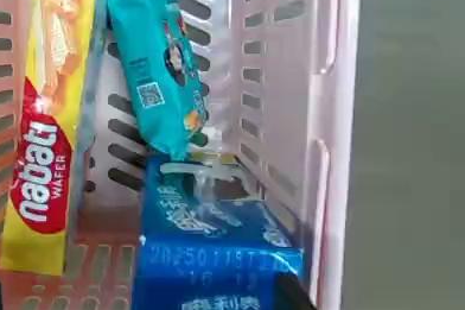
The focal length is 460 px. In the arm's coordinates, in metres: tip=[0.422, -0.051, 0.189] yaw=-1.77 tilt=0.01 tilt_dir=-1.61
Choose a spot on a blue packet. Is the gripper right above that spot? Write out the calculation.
Blue packet: pixel (212, 285)
Where the gripper would land: (142, 266)
Error right in the image ≈ 0.025 m
Error up in the image ≈ -0.007 m
Image right, in the arm's axes = (cos(yaw), sin(yaw)) = (cos(-1.77), sin(-1.77)) = (-0.198, -0.980)
Image up, in the arm's axes = (-sin(yaw), cos(yaw)) = (0.980, -0.198)
Move = error right × image right + error up × image up = 0.025 × (-0.198, -0.980) + (-0.007) × (0.980, -0.198) = (-0.012, -0.023) m
Goal = tip + move = (0.422, -0.051) + (-0.012, -0.023) = (0.410, -0.074) m
Length of the move = √((-0.012)² + (-0.023)²) = 0.026 m
Lined up (within 0.02 m)? 0.026 ≥ 0.02, so no
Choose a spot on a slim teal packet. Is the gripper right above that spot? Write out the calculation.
Slim teal packet: pixel (155, 61)
Where the gripper would land: (142, 266)
Error right in the image ≈ 0.004 m
Error up in the image ≈ 0.073 m
Image right, in the arm's axes = (cos(yaw), sin(yaw)) = (cos(-1.77), sin(-1.77)) = (-0.198, -0.980)
Image up, in the arm's axes = (-sin(yaw), cos(yaw)) = (0.980, -0.198)
Move = error right × image right + error up × image up = 0.004 × (-0.198, -0.980) + 0.073 × (0.980, -0.198) = (0.071, -0.018) m
Goal = tip + move = (0.422, -0.051) + (0.071, -0.018) = (0.493, -0.069) m
Length of the move = √(0.071² + (-0.018)²) = 0.073 m
Lined up (within 0.02 m)? 0.073 ≥ 0.02, so no
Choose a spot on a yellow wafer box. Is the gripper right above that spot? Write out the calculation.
Yellow wafer box: pixel (52, 138)
Where the gripper would land: (142, 266)
Error right in the image ≈ -0.049 m
Error up in the image ≈ 0.034 m
Image right, in the arm's axes = (cos(yaw), sin(yaw)) = (cos(-1.77), sin(-1.77)) = (-0.198, -0.980)
Image up, in the arm's axes = (-sin(yaw), cos(yaw)) = (0.980, -0.198)
Move = error right × image right + error up × image up = -0.049 × (-0.198, -0.980) + 0.034 × (0.980, -0.198) = (0.043, 0.041) m
Goal = tip + move = (0.422, -0.051) + (0.043, 0.041) = (0.465, -0.010) m
Length of the move = √(0.043² + 0.041²) = 0.059 m
Lined up (within 0.02 m)? 0.059 ≥ 0.02, so no
